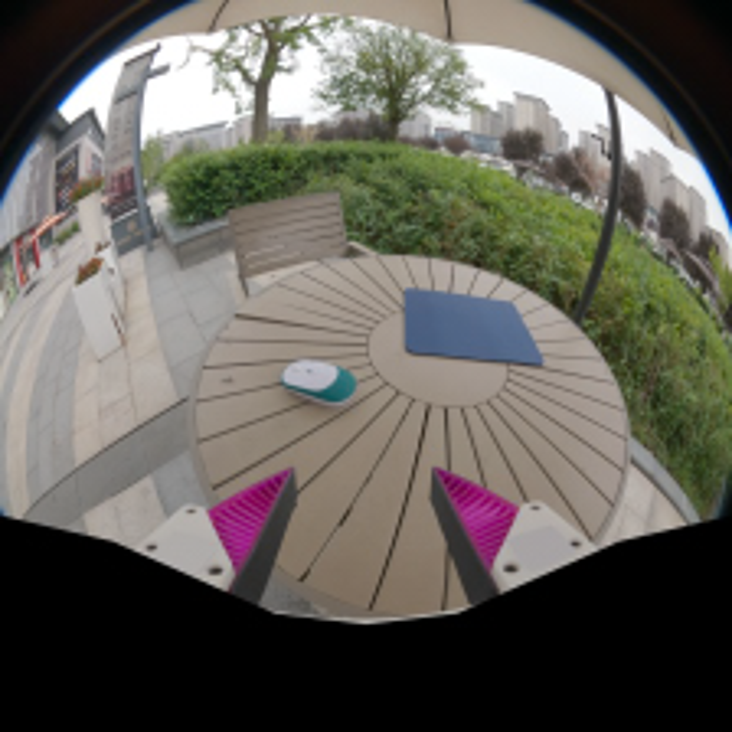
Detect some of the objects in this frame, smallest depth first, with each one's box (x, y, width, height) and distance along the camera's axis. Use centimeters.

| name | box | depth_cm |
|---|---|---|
| white and teal mouse | [281, 359, 75, 46] | 35.7 |
| blue mouse pad | [405, 288, 137, 78] | 50.0 |
| wooden bench | [229, 193, 147, 101] | 100.4 |

